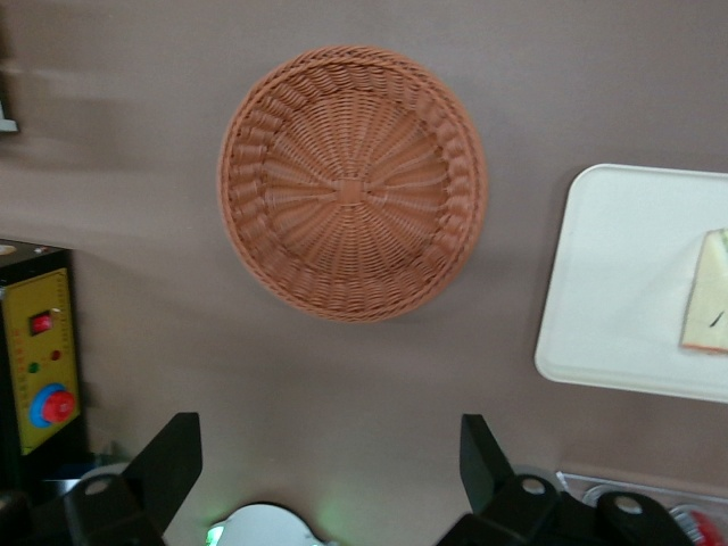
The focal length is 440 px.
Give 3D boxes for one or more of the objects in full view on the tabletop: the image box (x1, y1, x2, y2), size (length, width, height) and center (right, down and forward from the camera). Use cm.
brown wicker basket: [218, 47, 487, 322]; [28.2, 28.1, 5.8]; [-1.4, -9.2, 49.9] cm

